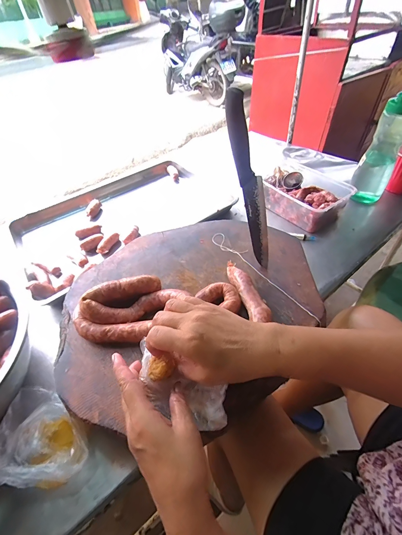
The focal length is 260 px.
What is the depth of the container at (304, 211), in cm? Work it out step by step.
Opposite edges: (264, 178), (336, 219)
True size across the line of sight ≈ 22.9 cm
Size in pixels = √((336 − 264)² + (219 − 178)²) = 83 px
Depth = focal length × true size ÷ size in pixels = 260 × 22.9 ÷ 83 = 71.7 cm
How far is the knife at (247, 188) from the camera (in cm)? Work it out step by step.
Opposite edges: (229, 87), (267, 267)
True size across the line of sight ≈ 28.8 cm
Size in pixels = √((267 − 229)² + (267 − 87)²) = 184 px
Depth = focal length × true size ÷ size in pixels = 260 × 28.8 ÷ 184 = 40.7 cm
